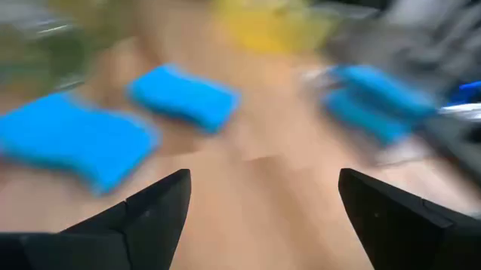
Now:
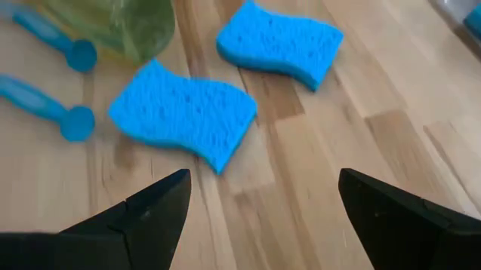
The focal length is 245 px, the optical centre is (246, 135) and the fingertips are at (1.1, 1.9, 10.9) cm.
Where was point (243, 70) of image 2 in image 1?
[150, 112]
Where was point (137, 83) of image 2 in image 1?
[33, 107]
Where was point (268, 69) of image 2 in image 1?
[173, 112]
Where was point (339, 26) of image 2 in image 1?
[240, 92]
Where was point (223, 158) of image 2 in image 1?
[110, 181]
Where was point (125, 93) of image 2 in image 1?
[16, 114]
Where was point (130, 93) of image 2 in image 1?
[22, 114]
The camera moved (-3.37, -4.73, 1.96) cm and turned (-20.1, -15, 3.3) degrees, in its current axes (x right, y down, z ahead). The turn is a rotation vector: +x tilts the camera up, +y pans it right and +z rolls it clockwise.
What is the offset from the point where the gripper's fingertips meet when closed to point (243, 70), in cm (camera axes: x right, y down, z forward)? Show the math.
In image 1: (150, 112)
Lens distortion: small
With the camera's turn undone = (150, 112) rotated by (20.1, 15, -3.3) degrees = (210, 27)
Shift in y = 27 - 70 = -43 px
Pixels from centre = 27 - 135 = -108 px
Depth = (focal length * move down - pixels from centre * move ahead) / shift = (245 * (-4.73) - (-108) * 1.96) / (-43) = (-1158.85 - (-211.68)) / (-43) = -947.17 / (-43) = 22.0 cm
Right of the camera = (x - centre x) * depth / focal length = (243 - 246) * 22.0 / 245 = -0.3 cm
Down from the camera = (y - centre y) * depth / focal length = (70 - 135) * 22.0 / 245 = -5.8 cm
From the fingertips = (right, down, depth) - fingertips = (-0.3, -5.8, 22.0) - (1.1, 1.9, 10.9) = (-1.4, -7.7, 11.1) cm
Would the fingertips close on that exact spot? no
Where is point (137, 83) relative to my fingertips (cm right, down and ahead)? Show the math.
In image 1: (33, 107)
Lens distortion: small
With the camera's turn undone = (33, 107) rotated by (20.1, 15, -3.3) degrees = (110, 36)
Shift in y = 36 - 83 = -47 px
Pixels from centre = 36 - 135 = -99 px
Depth = (focal length * move down - pixels from centre * move ahead) / shift = (245 * (-4.73) - (-99) * 1.96) / (-47) = (-1158.85 - (-194.04)) / (-47) = -964.81 / (-47) = 20.5 cm
Right of the camera = (x - centre x) * depth / focal length = (137 - 246) * 20.5 / 245 = -9.1 cm
Down from the camera = (y - centre y) * depth / focal length = (83 - 135) * 20.5 / 245 = -4.4 cm
From the fingertips = (right, down, depth) - fingertips = (-9.1, -4.4, 20.5) - (1.1, 1.9, 10.9) = (-10.2, -6.3, 9.6) cm
Would the fingertips close on that exact spot? no
